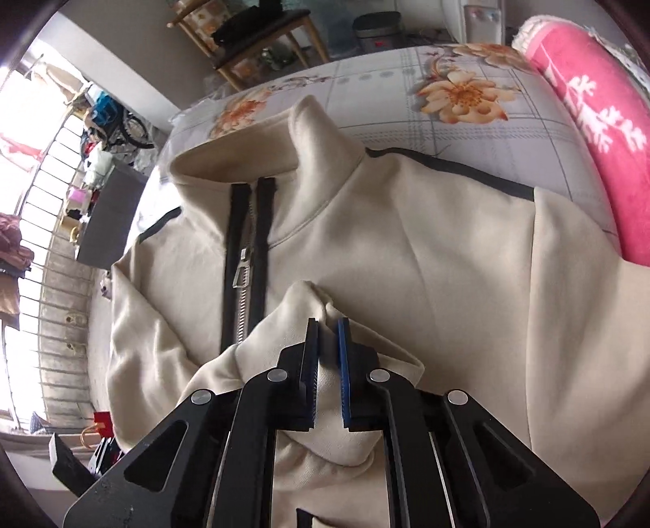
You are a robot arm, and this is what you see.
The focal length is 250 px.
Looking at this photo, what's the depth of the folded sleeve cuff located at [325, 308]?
0.130 metres
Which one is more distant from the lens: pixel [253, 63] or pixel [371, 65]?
Pixel [253, 63]
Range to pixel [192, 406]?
0.060 metres
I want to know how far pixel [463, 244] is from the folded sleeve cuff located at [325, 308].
0.094 metres
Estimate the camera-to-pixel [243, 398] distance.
0.065 metres
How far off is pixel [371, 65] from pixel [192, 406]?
0.360 metres
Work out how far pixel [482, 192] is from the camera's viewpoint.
0.145 metres
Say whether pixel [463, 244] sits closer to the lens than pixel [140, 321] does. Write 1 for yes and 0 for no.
1
